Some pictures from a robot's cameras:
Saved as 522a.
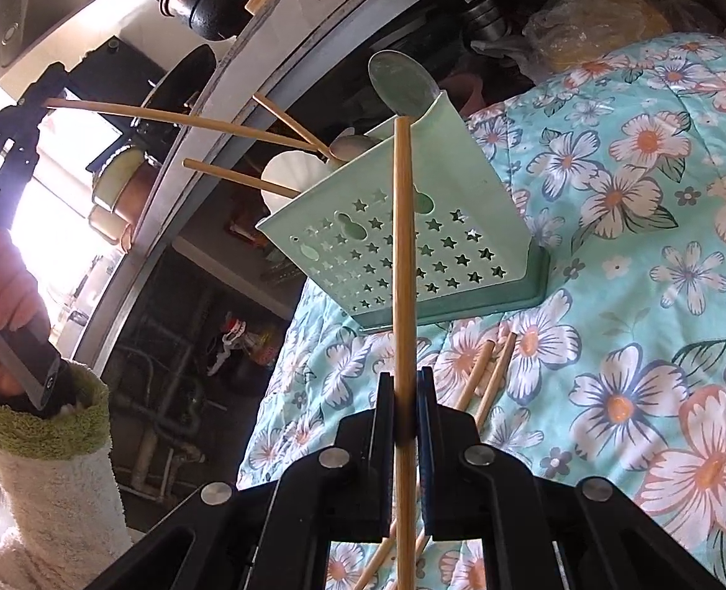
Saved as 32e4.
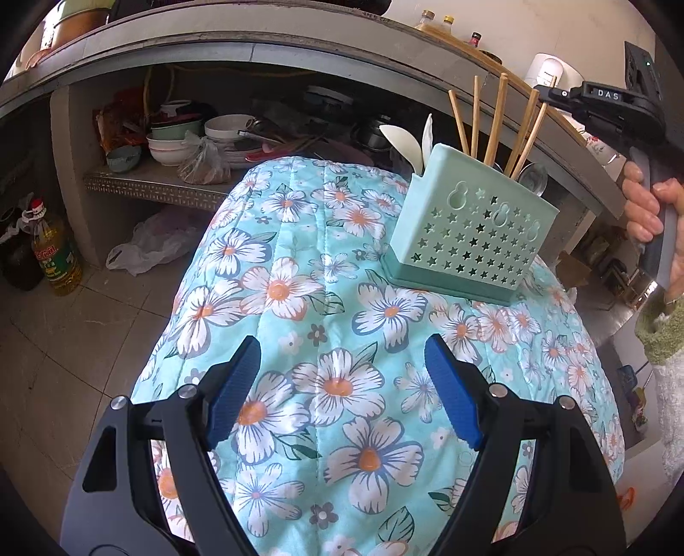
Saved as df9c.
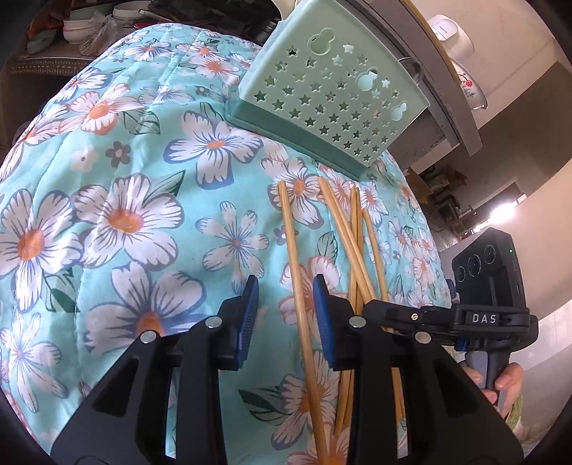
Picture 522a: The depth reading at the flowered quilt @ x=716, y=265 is 5.5 in.
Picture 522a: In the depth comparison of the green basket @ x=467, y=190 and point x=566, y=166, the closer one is the green basket @ x=467, y=190.
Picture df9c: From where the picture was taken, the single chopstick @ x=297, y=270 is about 5.5 in away.
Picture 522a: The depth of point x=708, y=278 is 5.5 in.
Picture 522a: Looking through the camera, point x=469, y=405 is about 9.4 in away.
